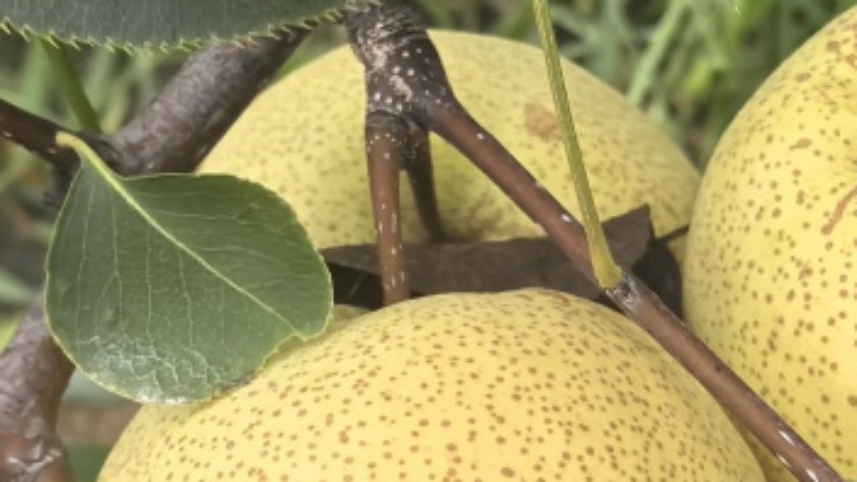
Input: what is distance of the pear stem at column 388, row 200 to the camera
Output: 46.5 cm
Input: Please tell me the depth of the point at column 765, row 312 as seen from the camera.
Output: 47.2 cm
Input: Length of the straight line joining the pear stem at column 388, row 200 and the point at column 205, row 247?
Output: 3.3 cm
